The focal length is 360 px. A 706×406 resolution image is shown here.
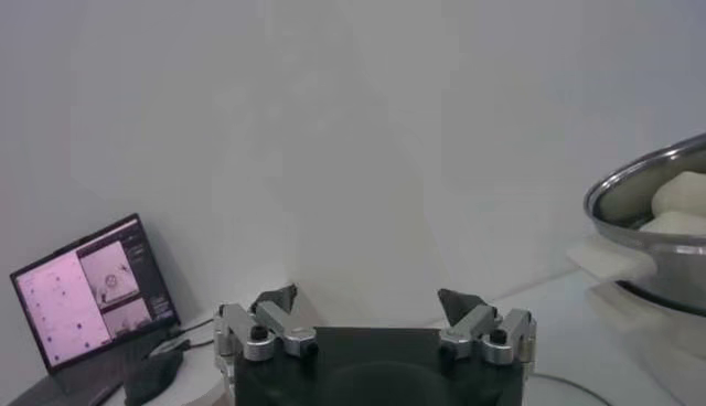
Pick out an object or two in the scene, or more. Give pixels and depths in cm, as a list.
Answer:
- laptop (94, 287): 77.2 cm

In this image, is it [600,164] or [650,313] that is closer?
[650,313]

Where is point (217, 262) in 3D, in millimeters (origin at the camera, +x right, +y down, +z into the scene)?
(-289, 121, 763)

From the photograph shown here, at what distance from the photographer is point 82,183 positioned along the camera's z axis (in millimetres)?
762

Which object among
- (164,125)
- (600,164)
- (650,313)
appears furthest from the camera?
(164,125)

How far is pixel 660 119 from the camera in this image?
607mm

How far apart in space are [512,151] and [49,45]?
0.91 m

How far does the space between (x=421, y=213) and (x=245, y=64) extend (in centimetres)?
43.2

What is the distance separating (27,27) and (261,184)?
55.3 centimetres

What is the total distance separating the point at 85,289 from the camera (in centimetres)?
77.6

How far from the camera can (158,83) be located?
698 millimetres

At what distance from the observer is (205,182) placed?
2.391 feet

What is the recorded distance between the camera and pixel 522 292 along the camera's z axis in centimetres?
68.9

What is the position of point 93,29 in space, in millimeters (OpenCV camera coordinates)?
(-504, -338, 692)

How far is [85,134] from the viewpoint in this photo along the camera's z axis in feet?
2.42

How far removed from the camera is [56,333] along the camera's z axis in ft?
2.63

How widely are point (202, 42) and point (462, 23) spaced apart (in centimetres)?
47.3

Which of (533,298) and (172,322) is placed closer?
(533,298)
